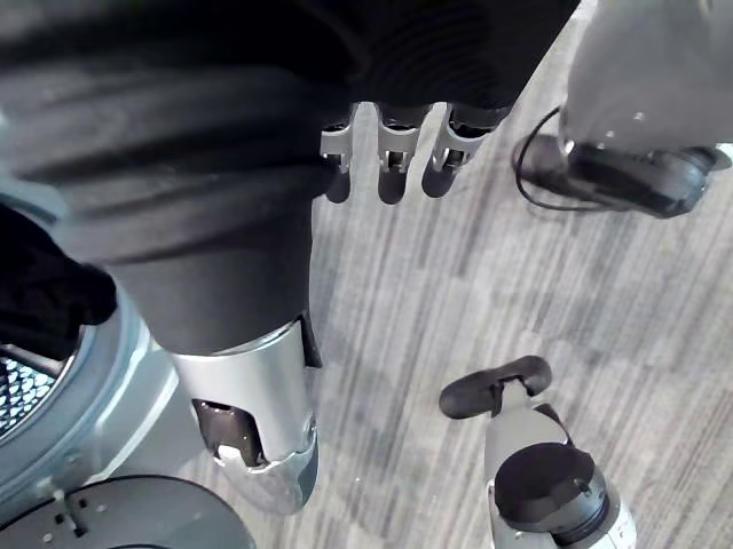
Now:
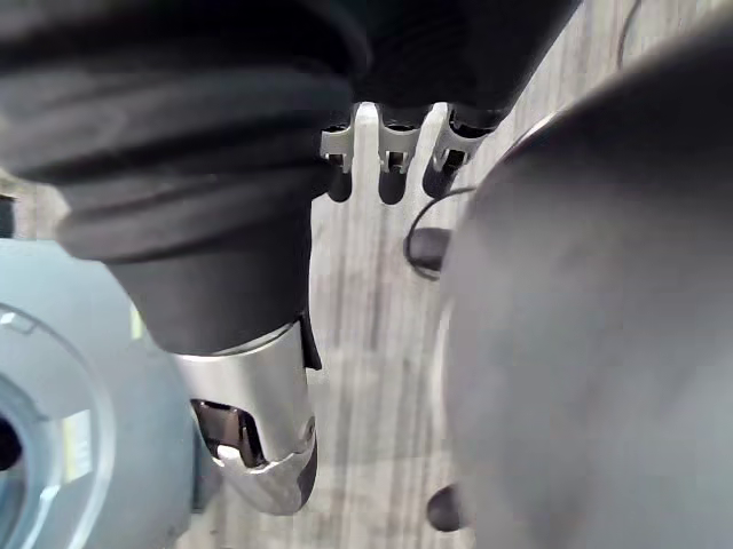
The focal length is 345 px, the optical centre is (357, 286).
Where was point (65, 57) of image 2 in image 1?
on the gripper
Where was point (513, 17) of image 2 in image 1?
on the gripper
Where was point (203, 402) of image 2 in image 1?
on the gripper
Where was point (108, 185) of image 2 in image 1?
on the gripper
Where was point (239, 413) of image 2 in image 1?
on the gripper
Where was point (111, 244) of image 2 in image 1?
on the gripper
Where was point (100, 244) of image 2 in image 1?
on the gripper
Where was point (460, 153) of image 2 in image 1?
on the gripper
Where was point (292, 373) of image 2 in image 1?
on the gripper
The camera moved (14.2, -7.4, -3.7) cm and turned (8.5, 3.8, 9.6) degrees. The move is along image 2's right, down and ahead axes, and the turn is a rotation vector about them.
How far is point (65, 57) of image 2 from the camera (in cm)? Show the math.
Same point in image 1: it moves with the camera, so can't triangulate
Estimated depth ≈ 3.4 cm
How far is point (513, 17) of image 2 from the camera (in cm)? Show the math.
Same point in image 1: it moves with the camera, so can't triangulate
Estimated depth ≈ 5.9 cm
